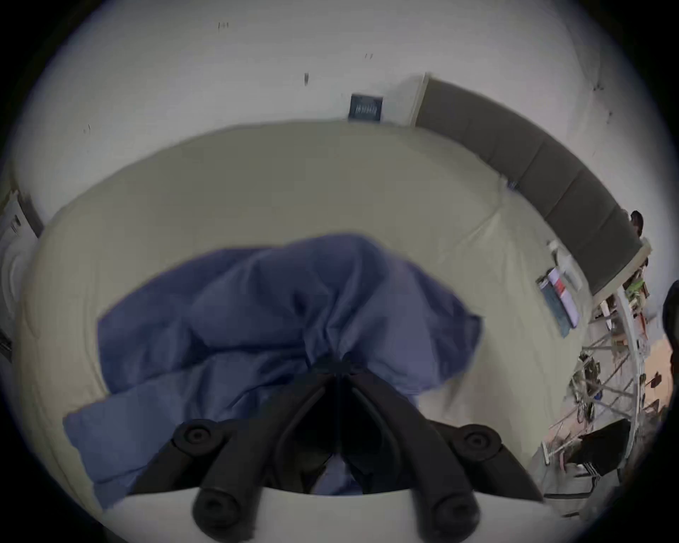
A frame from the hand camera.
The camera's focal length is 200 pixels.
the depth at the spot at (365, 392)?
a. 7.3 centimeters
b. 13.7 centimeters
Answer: a. 7.3 centimeters
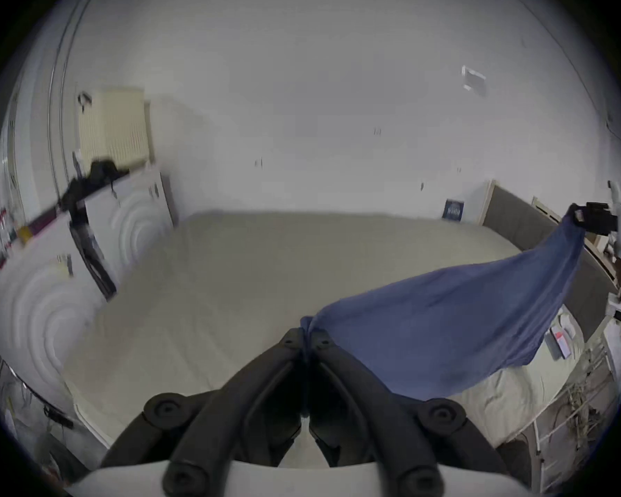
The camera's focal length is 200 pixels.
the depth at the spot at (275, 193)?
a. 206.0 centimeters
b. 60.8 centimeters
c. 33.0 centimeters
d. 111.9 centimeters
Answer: d. 111.9 centimeters
